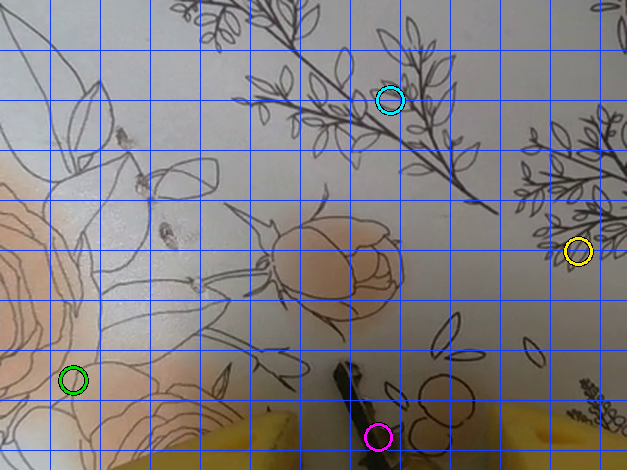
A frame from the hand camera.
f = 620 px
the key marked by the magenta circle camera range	0.093 m.
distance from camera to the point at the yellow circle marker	0.086 m.
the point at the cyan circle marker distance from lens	0.086 m.
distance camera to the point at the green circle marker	0.098 m.
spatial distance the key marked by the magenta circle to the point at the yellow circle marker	0.041 m.
